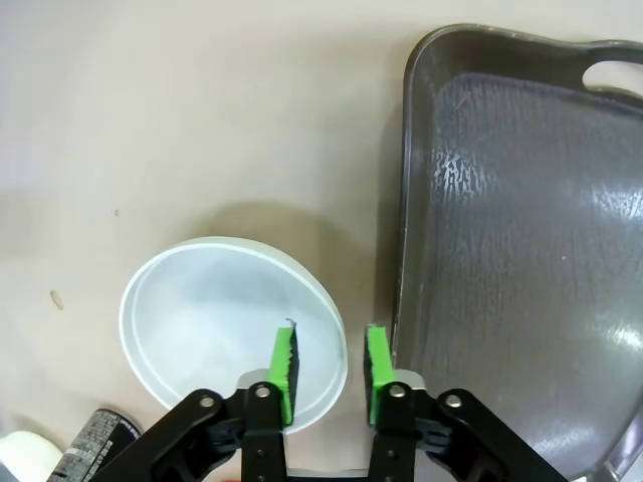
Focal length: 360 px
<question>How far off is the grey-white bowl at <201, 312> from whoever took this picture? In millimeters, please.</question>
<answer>208 mm, roughly.</answer>
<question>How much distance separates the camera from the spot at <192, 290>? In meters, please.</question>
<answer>The depth is 0.199 m.</answer>
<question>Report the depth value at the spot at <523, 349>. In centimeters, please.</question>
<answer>It's about 20.5 cm away.</answer>
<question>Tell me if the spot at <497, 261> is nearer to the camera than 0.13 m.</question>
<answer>No.</answer>
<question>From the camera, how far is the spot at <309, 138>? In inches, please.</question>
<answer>The depth is 6.8 in.</answer>
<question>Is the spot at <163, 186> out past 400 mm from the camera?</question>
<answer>No.</answer>
